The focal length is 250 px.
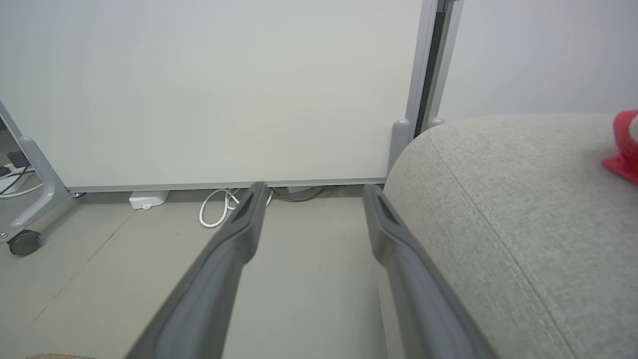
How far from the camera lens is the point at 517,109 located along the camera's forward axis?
0.545 metres

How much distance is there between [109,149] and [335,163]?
1.911ft

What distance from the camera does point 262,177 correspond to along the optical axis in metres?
0.658

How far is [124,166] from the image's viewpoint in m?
0.642

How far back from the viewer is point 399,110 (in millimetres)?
553

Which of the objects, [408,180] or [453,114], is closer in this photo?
[408,180]

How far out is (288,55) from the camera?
48.7 cm

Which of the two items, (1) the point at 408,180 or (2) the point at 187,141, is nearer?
(1) the point at 408,180

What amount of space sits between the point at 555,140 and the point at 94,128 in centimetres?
84.5

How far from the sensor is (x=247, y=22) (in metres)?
0.455

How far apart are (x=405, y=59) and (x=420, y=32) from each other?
0.052 m

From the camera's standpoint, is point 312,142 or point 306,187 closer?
point 312,142

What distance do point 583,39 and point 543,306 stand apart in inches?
25.23

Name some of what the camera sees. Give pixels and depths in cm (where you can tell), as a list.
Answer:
- red cloth (623,145)
- white cable (220,209)
- white panel (224,89): 52.8 cm

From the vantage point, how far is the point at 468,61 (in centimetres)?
48.9

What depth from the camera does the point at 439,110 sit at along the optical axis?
1.814ft

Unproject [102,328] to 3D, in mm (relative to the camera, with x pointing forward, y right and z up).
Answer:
(431, -397, -280)

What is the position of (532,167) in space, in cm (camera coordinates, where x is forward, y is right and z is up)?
(18.0, 16.4, 0.7)
